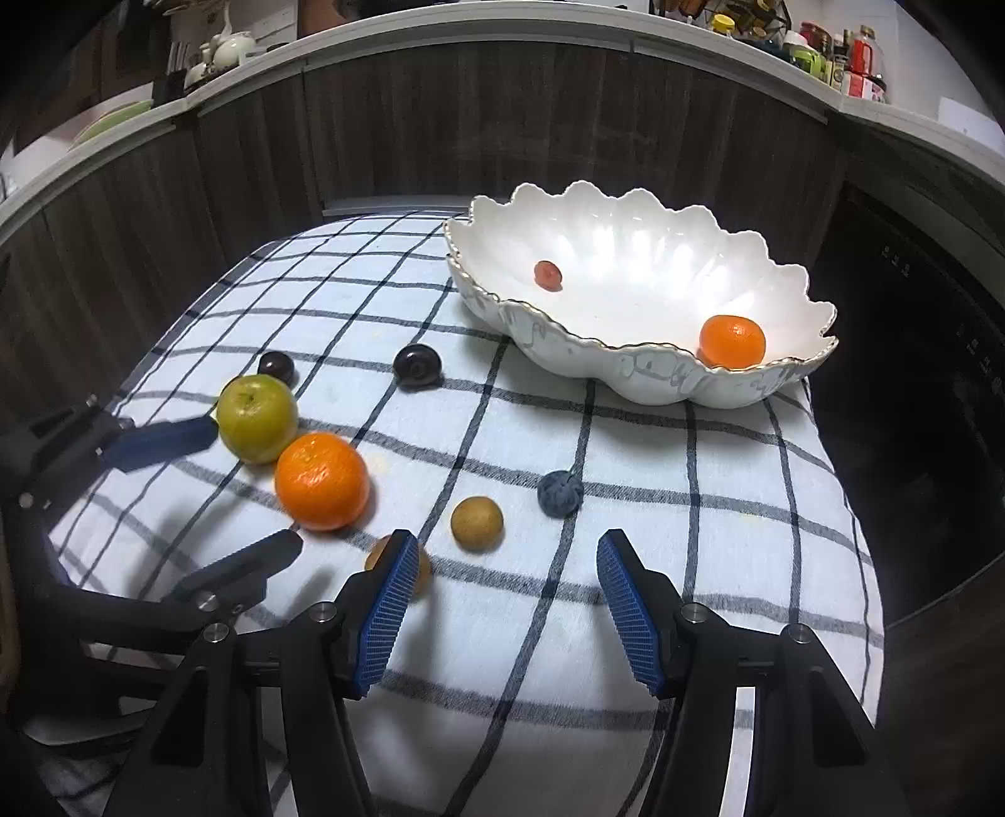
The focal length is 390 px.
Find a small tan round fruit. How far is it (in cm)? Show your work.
Location: (476, 520)
Edges: (477, 496), (477, 551)
Apparent span = 551 - 496 = 55 px
Actual span: about 2.3 cm
Distance from the camera = focal length * actual span / apparent span = 390 * 2.3 / 55 = 16.3 cm
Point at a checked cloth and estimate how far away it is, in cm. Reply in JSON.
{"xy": [507, 704], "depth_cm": 11.8}
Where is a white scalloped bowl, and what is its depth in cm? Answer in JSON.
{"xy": [647, 271], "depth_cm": 32.5}
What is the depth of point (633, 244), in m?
0.332
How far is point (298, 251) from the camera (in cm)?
36.0
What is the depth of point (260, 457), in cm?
17.1
